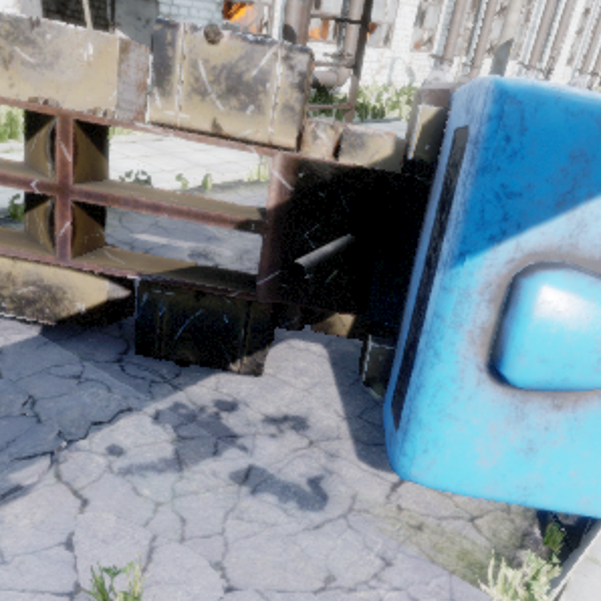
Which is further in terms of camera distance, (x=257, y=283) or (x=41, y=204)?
(x=41, y=204)

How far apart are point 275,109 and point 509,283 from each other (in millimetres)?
3058

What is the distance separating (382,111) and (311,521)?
22.1 meters

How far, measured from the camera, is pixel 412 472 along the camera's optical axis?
458 centimetres

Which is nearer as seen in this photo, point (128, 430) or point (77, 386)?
point (128, 430)

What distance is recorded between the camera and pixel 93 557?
14.0 feet

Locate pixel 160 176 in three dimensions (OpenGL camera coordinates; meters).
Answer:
(-2.71, 2.27, -13.43)

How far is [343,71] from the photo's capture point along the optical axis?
27990 millimetres

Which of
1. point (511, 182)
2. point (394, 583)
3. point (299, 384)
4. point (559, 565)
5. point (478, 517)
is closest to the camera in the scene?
point (511, 182)

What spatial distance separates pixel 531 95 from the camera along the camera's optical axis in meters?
3.99

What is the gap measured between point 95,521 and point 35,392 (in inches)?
76.2

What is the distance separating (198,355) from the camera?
6875mm

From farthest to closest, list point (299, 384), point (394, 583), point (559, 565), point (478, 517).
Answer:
1. point (299, 384)
2. point (478, 517)
3. point (559, 565)
4. point (394, 583)

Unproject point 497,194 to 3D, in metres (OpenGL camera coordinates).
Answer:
(1.22, 0.62, -4.12)

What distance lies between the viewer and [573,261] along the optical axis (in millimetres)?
4113

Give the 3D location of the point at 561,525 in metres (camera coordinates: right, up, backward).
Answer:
(2.27, -1.96, -5.24)

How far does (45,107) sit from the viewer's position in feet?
20.6

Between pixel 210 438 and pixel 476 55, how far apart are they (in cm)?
3705

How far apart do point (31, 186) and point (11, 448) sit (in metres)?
2.53

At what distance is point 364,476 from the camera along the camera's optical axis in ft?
18.2

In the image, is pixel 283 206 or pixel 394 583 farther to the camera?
pixel 283 206

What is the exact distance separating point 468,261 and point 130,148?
1221 cm

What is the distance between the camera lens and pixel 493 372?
4.31 metres
